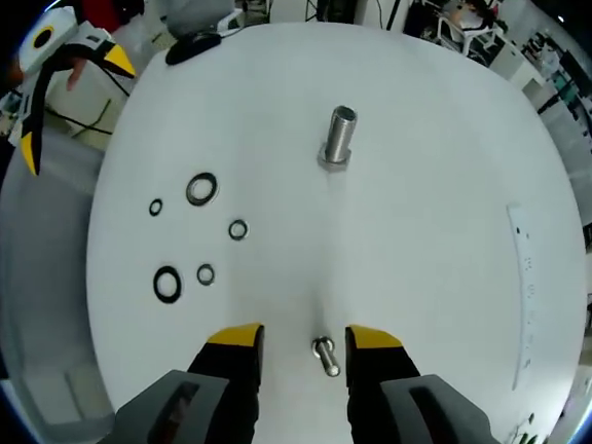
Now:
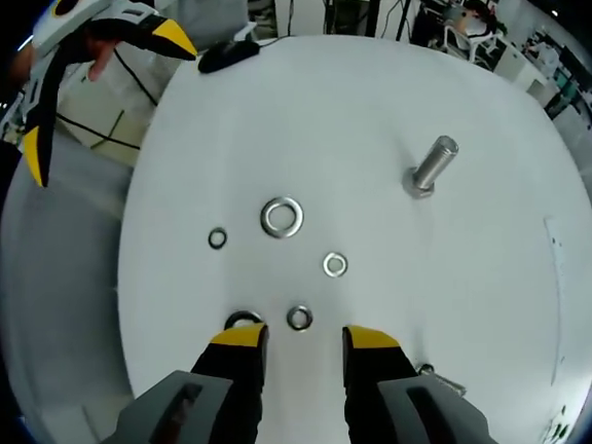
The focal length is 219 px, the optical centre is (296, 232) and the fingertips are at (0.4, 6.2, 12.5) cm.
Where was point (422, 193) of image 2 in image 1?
[334, 166]
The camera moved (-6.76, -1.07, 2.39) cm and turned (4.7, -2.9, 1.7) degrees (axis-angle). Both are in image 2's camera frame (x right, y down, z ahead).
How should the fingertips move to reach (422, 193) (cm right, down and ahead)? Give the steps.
Same point in image 1: (334, 166)
Lens distortion: too large to triangulate
Estimated depth ~ 16.8 cm
Right of the camera ~ 11.2 cm
Down from the camera ~ -3.5 cm
From the fingertips = (right, down, depth) - fingertips = (11.2, -3.5, 16.8) - (0.4, 6.2, 12.5) = (10.8, -9.7, 4.3) cm
Would closing now pinch that exact spot? no
